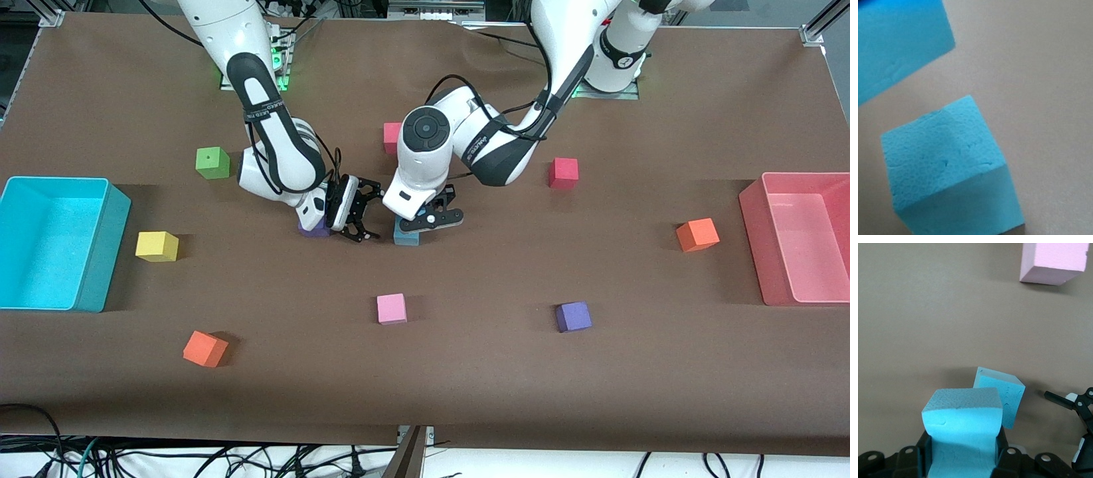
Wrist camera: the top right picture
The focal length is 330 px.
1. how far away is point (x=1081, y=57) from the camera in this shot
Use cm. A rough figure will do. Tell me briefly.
Measured from the camera, point (x=1081, y=57) is 29 cm away.
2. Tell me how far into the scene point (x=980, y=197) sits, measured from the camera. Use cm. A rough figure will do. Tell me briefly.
Looking through the camera, point (x=980, y=197) is about 17 cm away.
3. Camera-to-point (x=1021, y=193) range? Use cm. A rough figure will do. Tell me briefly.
Point (x=1021, y=193) has a depth from the camera of 21 cm.
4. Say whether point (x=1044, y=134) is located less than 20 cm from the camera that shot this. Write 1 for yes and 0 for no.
0
